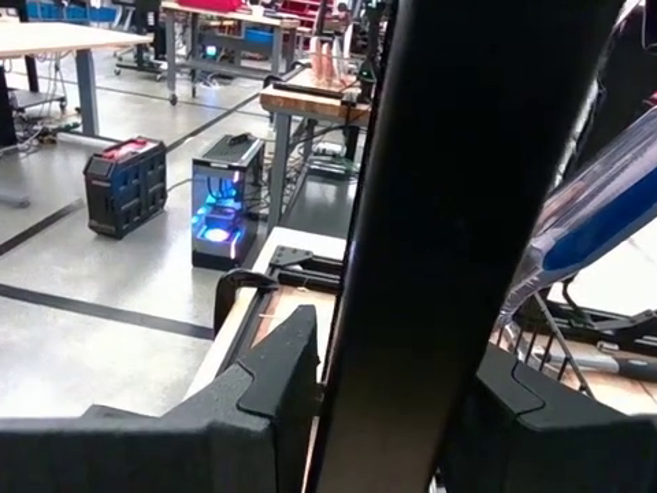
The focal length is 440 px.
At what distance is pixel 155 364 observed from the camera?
1448mm

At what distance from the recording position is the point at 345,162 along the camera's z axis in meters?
3.037

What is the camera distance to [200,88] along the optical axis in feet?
14.621

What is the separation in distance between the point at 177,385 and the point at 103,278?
0.666 meters

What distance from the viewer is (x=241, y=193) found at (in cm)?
189.9

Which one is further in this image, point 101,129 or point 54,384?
point 101,129

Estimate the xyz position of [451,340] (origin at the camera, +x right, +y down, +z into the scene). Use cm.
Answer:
(1.8, 1.4, 6.6)

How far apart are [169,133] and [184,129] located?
0.566ft

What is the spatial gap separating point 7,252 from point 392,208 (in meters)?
2.229

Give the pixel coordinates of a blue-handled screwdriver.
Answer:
(633, 193)

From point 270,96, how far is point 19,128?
2.239 m

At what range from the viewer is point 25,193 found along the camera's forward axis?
7.553ft

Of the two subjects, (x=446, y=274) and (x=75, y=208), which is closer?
(x=446, y=274)

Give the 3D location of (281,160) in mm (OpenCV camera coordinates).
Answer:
(-192, -347, 1810)

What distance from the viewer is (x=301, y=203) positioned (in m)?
2.454

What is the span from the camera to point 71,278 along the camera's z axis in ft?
5.764

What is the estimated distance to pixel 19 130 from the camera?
292.3cm

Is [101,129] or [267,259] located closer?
[267,259]
